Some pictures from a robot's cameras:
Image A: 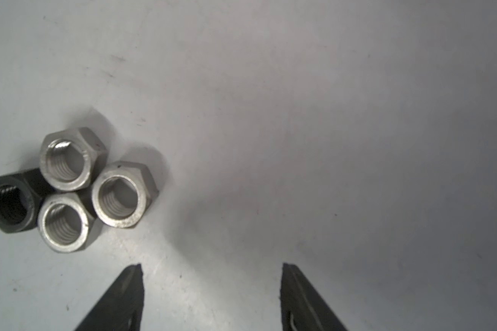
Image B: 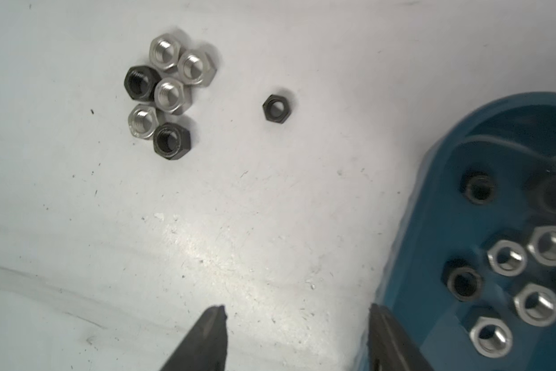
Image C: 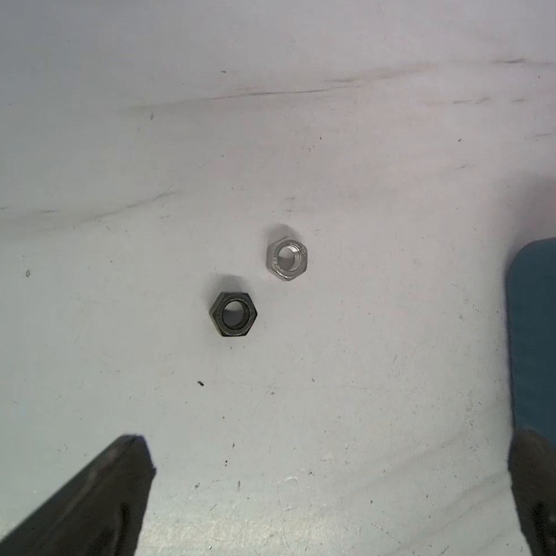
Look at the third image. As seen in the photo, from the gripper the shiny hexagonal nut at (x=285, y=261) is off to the left.
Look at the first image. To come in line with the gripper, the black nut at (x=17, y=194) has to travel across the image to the right.
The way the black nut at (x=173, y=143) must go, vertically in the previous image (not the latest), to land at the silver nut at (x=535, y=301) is down.
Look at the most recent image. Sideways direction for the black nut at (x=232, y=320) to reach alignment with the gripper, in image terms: right.
